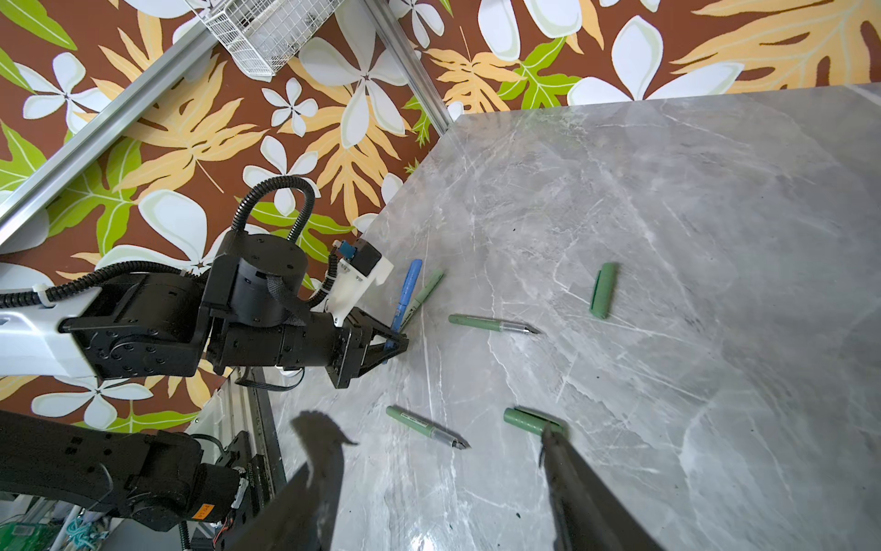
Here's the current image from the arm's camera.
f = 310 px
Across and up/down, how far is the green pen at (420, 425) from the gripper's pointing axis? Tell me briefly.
You'd move 1.9cm to the left and 21.1cm down.
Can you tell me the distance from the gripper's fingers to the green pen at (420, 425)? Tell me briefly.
It measures 27.6cm.
